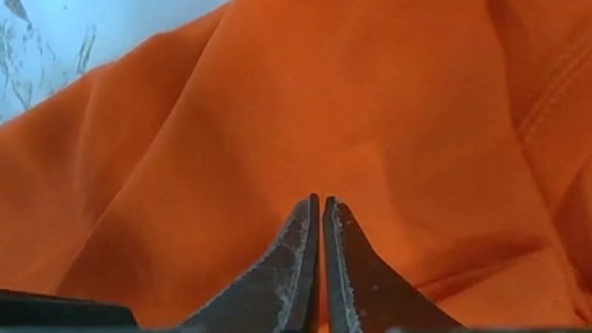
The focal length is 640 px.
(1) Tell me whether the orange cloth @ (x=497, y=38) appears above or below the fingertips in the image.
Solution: above
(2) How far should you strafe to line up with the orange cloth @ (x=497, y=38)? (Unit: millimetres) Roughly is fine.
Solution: right by 48 mm
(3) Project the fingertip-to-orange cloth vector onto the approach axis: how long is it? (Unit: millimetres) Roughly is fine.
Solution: around 49 mm
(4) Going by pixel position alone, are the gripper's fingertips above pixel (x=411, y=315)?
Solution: yes
